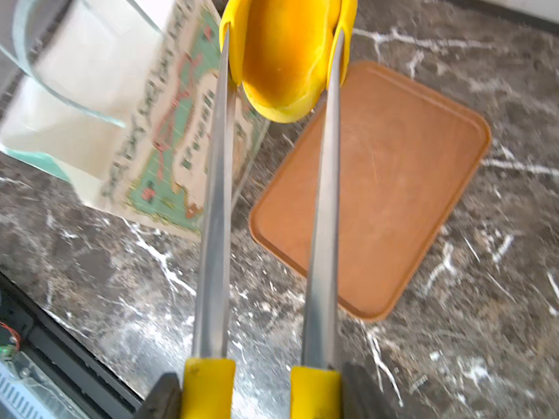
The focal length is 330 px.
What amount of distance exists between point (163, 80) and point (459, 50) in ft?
1.464

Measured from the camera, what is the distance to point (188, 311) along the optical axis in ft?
1.574

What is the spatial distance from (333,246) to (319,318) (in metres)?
0.018

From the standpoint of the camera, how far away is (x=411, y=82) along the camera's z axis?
498 millimetres

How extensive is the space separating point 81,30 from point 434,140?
0.440 m

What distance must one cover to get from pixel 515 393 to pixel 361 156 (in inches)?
12.63

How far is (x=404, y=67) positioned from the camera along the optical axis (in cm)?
50.9

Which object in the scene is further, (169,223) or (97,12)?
(169,223)

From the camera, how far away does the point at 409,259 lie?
0.450 metres

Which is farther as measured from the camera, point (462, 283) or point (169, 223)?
point (462, 283)

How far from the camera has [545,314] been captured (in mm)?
420

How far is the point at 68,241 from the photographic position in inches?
20.90

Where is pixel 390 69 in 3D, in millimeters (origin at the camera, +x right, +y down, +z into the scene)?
(168, -200, 511)

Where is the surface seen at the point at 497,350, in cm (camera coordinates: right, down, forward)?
(25.9, 15.7, 42.0)

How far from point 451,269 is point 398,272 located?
2.56 inches

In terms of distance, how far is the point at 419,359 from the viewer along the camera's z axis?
0.429 metres

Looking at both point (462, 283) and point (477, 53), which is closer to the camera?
point (462, 283)

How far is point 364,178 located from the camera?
0.478m

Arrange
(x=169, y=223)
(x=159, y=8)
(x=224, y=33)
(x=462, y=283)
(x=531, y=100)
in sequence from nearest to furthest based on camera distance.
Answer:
(x=224, y=33) → (x=159, y=8) → (x=169, y=223) → (x=462, y=283) → (x=531, y=100)

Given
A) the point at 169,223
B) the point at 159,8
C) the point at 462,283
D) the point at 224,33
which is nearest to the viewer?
the point at 224,33

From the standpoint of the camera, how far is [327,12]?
155mm

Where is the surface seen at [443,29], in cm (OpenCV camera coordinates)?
(24.9, -25.7, 51.3)

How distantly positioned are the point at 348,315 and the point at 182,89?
1.079 ft
